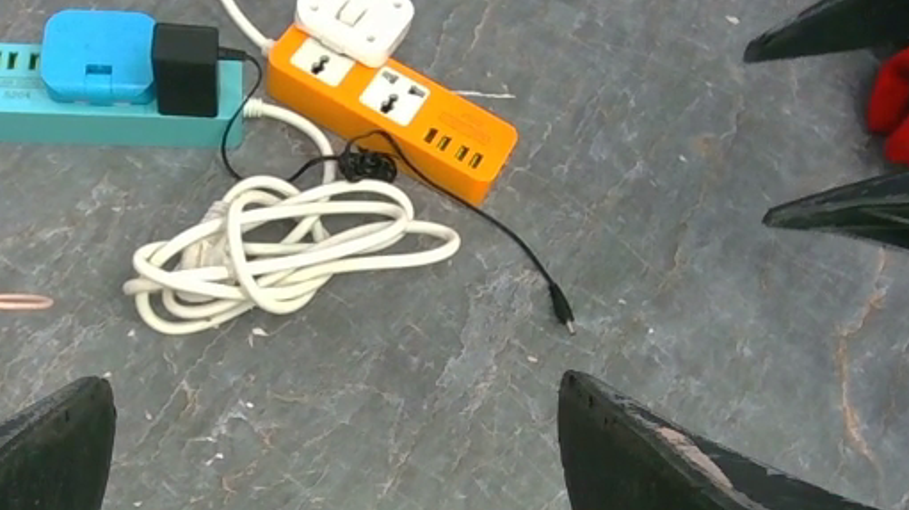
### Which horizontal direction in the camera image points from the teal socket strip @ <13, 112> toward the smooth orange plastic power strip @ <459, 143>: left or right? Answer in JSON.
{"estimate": "right"}

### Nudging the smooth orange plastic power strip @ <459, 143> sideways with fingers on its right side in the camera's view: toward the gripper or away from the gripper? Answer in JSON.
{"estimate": "toward the gripper"}

